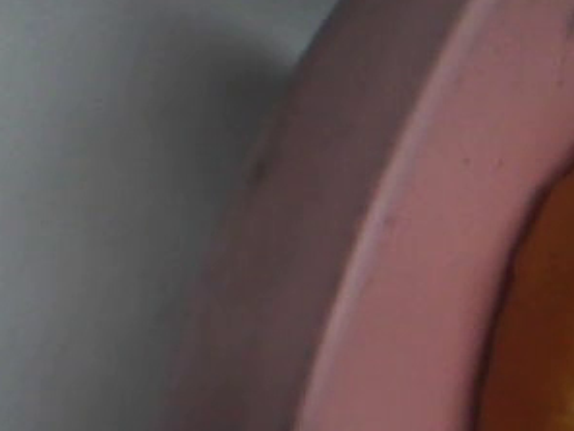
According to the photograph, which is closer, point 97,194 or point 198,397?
point 198,397

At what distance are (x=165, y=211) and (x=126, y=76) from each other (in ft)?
0.119

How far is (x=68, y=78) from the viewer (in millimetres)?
222

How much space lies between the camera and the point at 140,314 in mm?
246

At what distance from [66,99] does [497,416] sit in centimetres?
12.2

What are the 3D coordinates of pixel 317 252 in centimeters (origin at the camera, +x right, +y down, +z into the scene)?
(0.3, 0.3, 8.3)

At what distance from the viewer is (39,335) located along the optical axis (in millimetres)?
224

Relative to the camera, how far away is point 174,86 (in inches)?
9.63

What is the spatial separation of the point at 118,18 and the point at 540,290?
0.123 m

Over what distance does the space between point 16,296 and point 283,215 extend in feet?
0.475

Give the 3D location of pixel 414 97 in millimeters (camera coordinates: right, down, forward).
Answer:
(11, -10, 85)

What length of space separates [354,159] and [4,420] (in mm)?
162

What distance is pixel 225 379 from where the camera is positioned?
0.279 feet

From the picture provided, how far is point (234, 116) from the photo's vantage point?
0.854 feet

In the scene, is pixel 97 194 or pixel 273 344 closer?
pixel 273 344

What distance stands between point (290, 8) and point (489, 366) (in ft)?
0.458

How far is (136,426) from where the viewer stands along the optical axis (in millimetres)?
250

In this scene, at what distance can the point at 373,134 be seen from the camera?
3.37 inches

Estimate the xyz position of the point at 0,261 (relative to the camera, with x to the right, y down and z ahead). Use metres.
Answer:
(-0.065, 0.010, 0.214)

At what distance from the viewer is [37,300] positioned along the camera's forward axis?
0.731ft

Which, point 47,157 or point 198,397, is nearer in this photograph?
point 198,397
